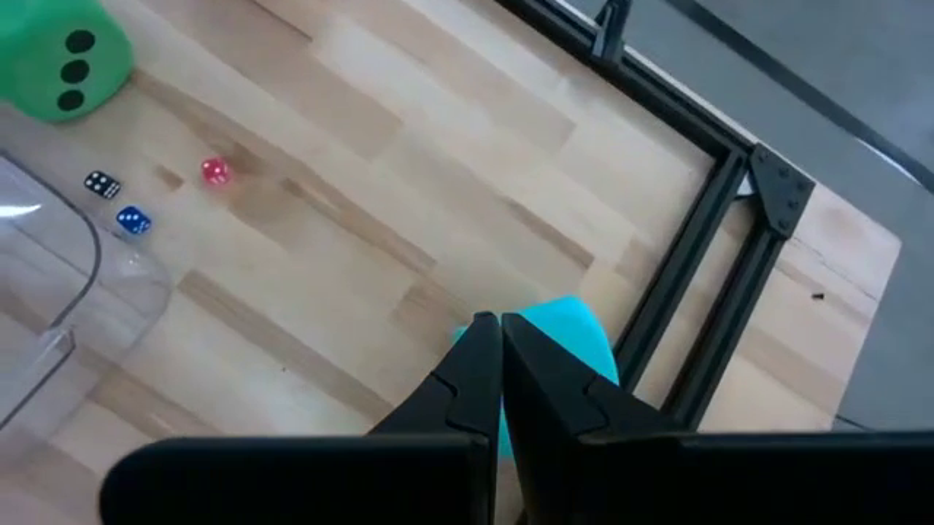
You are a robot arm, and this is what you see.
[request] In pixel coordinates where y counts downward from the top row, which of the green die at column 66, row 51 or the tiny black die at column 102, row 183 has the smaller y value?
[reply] the green die
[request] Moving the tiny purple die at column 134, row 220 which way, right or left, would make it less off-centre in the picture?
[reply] right
